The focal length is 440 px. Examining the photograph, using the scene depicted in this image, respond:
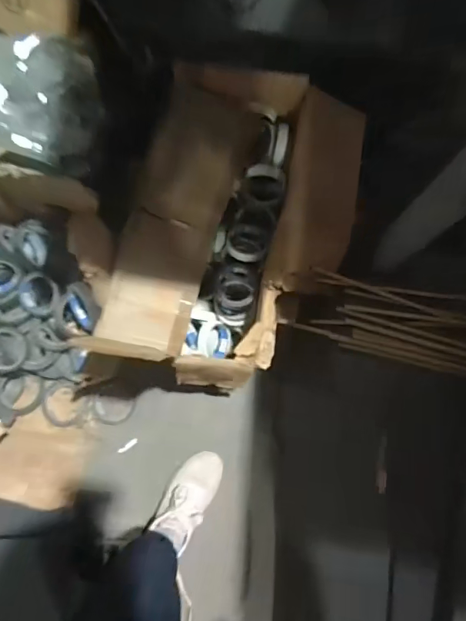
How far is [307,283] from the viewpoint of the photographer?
0.92 meters

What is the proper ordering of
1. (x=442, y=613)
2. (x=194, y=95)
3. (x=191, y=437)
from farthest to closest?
(x=191, y=437)
(x=194, y=95)
(x=442, y=613)

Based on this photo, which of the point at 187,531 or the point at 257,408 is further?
the point at 257,408

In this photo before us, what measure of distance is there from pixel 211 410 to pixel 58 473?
13.87 inches

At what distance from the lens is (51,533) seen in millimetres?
905

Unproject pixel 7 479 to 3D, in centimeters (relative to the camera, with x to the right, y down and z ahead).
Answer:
(-45.8, 34.4, 89.8)

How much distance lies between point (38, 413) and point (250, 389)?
1.607 ft

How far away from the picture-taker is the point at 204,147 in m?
0.99

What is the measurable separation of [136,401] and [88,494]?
225 mm

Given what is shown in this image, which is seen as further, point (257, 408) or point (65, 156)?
point (257, 408)

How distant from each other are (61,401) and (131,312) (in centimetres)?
32.6

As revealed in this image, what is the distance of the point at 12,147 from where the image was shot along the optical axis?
874 millimetres

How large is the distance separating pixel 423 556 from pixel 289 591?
10.84 inches

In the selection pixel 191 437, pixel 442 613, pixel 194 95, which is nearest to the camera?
pixel 442 613

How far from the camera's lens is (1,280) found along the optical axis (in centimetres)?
91.0

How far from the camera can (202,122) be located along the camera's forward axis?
3.177 feet

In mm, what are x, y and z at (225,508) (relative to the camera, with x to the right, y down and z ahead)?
(-17, 461, 1029)

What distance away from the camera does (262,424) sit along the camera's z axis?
3.316 feet

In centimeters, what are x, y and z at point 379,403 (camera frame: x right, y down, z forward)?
(29.0, 18.3, 87.6)

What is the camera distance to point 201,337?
96.8 cm

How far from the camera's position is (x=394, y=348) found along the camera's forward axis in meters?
0.90

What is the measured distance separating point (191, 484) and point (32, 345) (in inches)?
17.95
